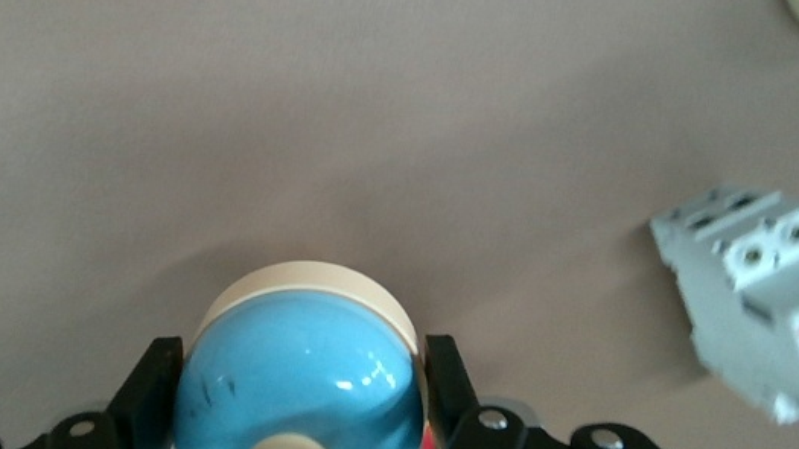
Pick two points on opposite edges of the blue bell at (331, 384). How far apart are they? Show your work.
True size ≈ 5.6 cm
Edge pixels: (178, 384), (425, 384)
Size in the image = 425 - 178 = 247 px
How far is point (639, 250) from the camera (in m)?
0.245
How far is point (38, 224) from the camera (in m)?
0.220
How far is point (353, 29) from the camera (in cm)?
21.9
